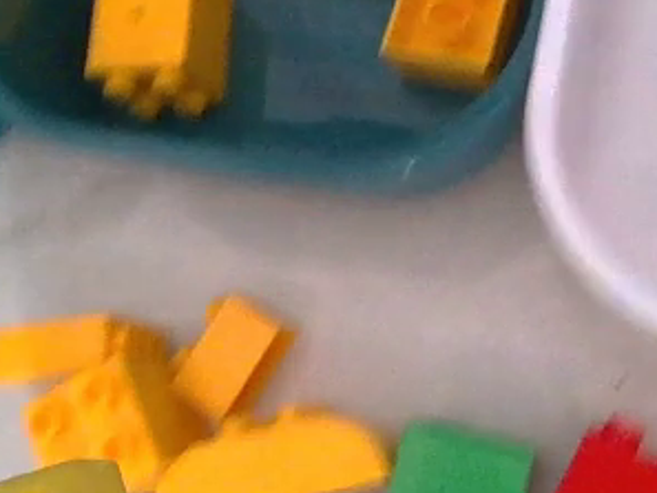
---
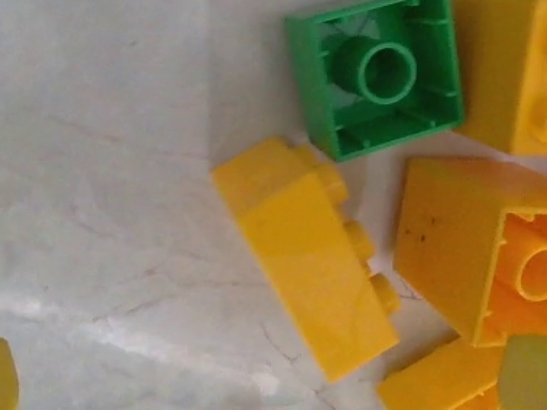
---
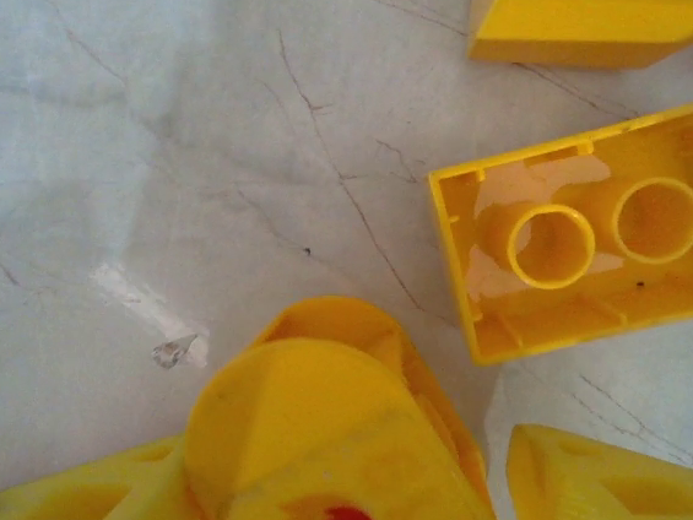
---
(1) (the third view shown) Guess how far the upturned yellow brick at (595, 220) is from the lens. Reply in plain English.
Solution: Around 0.076 m.
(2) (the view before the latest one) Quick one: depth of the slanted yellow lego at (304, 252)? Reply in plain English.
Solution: It's 0.119 m away.
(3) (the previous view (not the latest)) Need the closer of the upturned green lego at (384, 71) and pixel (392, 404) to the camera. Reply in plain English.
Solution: Closer: the upturned green lego at (384, 71)
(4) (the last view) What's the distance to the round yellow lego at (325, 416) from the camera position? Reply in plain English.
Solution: Looks like 0.068 m.
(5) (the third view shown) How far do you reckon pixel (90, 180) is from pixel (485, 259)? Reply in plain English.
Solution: About 0.083 m.
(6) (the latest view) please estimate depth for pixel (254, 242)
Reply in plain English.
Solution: I'd say 0.100 m.
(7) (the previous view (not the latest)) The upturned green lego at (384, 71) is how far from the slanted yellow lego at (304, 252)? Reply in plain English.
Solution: That's roughly 0.045 m.
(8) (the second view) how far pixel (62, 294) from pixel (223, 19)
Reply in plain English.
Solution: The distance is about 0.078 m.
